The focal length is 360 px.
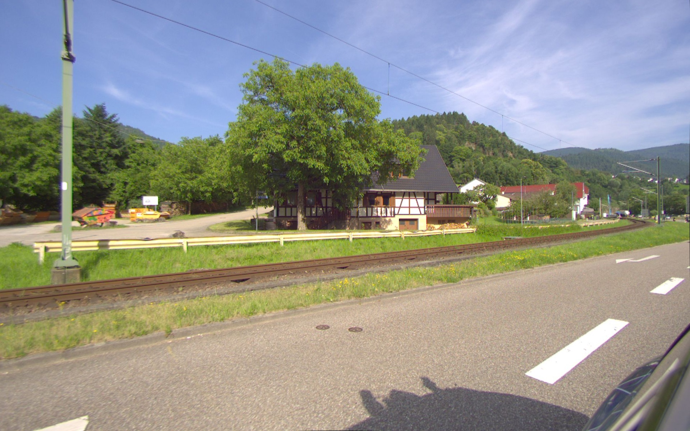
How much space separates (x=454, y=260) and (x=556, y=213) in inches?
2682

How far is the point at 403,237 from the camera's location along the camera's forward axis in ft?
67.2

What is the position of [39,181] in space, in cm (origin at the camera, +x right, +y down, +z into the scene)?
(-3862, -373, 4575)

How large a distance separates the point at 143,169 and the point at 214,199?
22.8m

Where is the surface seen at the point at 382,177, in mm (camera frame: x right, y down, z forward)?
(3544, -2765, 30104)

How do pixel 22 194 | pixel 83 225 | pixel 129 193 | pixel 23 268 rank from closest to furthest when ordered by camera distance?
pixel 23 268 < pixel 83 225 < pixel 22 194 < pixel 129 193

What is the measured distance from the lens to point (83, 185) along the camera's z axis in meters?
57.5

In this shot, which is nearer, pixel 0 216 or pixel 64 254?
pixel 64 254

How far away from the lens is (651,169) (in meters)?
38.3

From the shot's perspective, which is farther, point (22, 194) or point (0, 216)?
point (22, 194)

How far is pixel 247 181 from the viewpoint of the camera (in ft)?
95.7

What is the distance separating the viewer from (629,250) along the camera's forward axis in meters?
15.8

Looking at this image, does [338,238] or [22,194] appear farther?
[22,194]

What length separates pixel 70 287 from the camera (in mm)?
7675

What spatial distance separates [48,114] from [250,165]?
5407cm

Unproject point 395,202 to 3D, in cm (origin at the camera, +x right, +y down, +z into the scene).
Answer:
(549, -86, 3548)

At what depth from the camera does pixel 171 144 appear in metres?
50.6

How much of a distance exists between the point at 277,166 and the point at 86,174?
46.9 metres

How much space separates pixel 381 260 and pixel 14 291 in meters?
8.93

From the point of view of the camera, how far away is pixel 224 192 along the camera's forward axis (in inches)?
2110

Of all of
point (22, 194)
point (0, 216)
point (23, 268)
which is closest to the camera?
point (23, 268)

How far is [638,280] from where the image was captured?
8.37 metres

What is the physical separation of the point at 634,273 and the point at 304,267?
8772mm
